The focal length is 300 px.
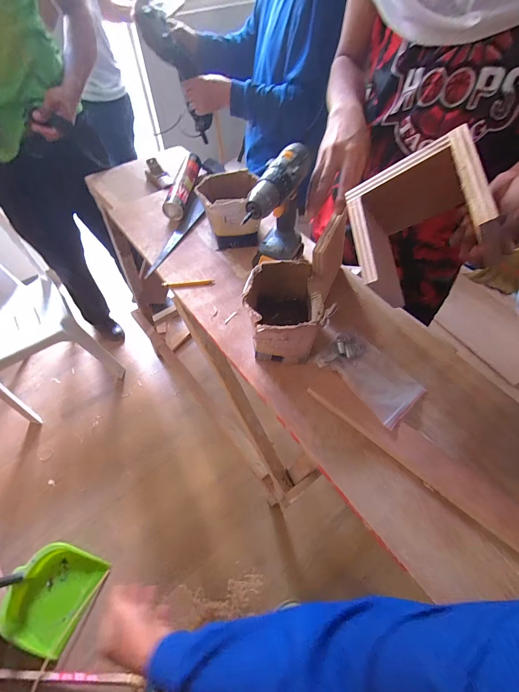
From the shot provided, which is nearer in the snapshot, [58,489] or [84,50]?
[84,50]

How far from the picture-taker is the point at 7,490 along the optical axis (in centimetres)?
120.5

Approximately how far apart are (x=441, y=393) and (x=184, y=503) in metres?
1.135

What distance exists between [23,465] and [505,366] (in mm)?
2289

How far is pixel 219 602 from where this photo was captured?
104.4cm

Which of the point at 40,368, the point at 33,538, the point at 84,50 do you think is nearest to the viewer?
the point at 84,50

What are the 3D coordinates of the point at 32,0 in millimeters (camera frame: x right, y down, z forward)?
(-517, -788, 673)

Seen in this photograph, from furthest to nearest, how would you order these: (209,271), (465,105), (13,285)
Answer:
1. (13,285)
2. (209,271)
3. (465,105)

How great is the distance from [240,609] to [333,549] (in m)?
0.383

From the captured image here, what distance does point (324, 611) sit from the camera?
330mm

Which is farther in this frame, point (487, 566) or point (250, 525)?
point (250, 525)

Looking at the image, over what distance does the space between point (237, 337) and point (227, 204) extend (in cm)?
26.7

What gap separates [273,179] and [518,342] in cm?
176.3

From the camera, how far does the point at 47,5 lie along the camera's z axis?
70.4cm

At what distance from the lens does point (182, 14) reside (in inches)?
53.01

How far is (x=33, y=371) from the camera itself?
1.522m

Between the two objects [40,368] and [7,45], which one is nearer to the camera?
[7,45]

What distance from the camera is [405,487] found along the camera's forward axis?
0.407m

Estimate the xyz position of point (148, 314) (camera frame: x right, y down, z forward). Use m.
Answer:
(-0.486, -0.138, 1.290)

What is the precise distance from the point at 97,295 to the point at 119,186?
818 millimetres

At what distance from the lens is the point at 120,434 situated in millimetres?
1350

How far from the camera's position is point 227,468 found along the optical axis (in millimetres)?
1299

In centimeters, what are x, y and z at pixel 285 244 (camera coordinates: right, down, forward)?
(5.2, -19.9, 57.9)
